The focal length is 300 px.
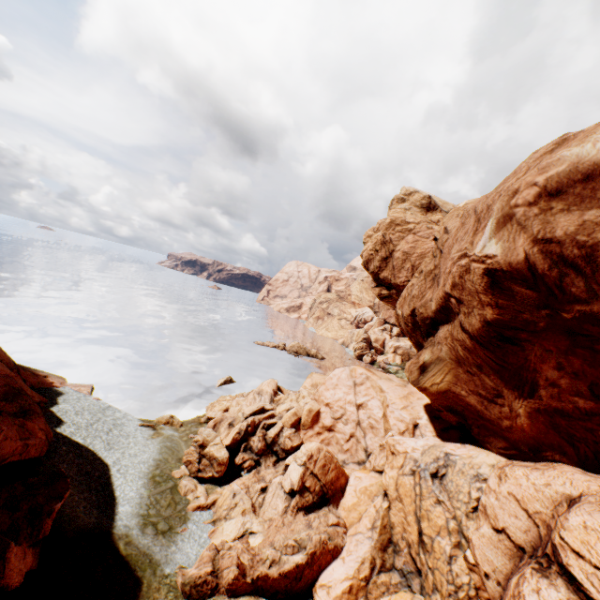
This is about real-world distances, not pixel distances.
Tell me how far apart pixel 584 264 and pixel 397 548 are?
657 inches

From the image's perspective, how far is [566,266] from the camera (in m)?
10.3

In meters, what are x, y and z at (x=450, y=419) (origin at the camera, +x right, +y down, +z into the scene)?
(9.91, 7.88, 19.77)

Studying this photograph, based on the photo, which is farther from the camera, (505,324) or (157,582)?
(157,582)

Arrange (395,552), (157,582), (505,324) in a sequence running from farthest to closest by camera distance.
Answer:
(395,552) > (157,582) > (505,324)

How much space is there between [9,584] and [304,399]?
65.9ft

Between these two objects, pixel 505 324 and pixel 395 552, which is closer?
pixel 505 324

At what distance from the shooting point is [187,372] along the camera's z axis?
4303cm

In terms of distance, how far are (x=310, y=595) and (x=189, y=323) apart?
62966 mm

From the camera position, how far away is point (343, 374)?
84.9 ft

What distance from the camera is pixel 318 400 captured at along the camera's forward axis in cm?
2611

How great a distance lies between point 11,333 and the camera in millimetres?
40375

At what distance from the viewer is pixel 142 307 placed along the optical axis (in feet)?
247

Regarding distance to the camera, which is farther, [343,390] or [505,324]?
[343,390]

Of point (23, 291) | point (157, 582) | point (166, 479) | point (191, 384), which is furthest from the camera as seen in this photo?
point (23, 291)

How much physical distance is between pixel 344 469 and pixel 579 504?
15.3 metres

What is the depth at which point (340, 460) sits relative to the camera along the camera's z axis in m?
23.8

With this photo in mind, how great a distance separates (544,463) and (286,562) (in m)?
13.6

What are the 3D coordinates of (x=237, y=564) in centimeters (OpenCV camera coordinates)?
(-308, 1308, 1482)

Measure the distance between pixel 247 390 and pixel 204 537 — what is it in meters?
24.8

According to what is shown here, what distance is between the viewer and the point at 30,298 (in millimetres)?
58000

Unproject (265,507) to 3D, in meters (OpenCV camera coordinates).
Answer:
(-2.21, 13.42, 19.39)

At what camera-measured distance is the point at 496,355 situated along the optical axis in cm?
1323
